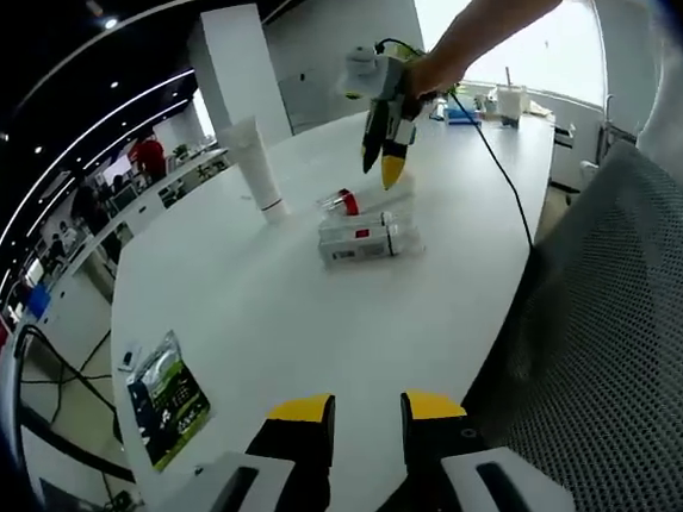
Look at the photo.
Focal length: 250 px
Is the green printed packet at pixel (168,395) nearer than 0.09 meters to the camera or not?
No.
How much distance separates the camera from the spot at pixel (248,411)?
0.177 meters.
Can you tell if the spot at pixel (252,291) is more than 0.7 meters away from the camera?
No.
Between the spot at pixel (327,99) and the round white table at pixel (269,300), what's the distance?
3.253 meters.
